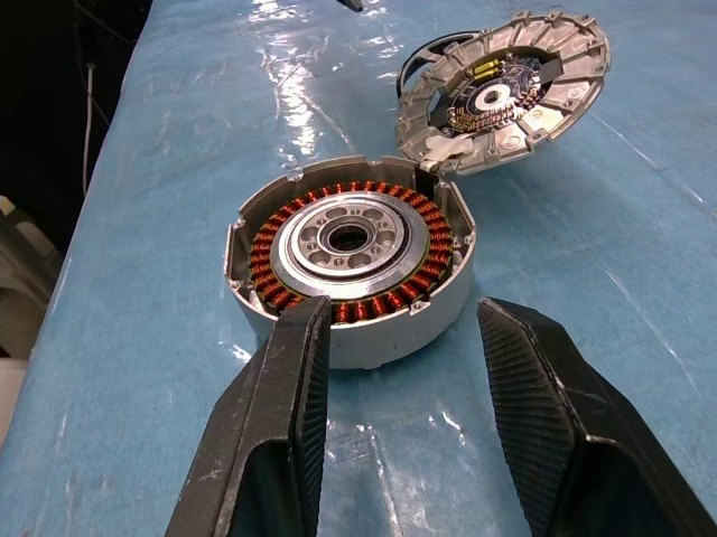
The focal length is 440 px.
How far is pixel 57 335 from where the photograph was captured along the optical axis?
0.196m

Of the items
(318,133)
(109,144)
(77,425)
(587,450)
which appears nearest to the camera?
(587,450)

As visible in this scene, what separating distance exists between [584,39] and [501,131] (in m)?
0.054

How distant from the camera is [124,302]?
203 millimetres

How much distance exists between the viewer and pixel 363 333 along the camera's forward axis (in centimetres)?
13.4

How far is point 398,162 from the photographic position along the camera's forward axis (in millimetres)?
189

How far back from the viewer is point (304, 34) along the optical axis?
0.407m

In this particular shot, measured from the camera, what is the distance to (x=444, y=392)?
0.490 feet

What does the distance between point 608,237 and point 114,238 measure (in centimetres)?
24.1

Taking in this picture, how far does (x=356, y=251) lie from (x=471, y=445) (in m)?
0.074

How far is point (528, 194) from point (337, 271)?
11.2 centimetres

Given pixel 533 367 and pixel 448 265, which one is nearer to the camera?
pixel 533 367

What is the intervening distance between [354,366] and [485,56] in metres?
0.158

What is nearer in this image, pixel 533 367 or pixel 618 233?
pixel 533 367

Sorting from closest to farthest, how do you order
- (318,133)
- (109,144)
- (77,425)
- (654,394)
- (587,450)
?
1. (587,450)
2. (654,394)
3. (77,425)
4. (318,133)
5. (109,144)

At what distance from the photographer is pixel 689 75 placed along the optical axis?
0.269m

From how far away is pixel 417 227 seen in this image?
16.6cm

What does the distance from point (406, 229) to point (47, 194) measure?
938mm

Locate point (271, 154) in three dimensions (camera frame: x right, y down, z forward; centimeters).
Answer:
(-4.9, -6.9, 27.1)

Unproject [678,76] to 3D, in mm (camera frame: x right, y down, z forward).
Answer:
(199, -117, 270)

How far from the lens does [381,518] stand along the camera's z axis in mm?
126

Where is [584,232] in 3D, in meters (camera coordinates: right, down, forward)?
(0.099, -0.016, 0.190)

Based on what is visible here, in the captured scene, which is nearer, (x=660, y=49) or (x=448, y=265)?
(x=448, y=265)
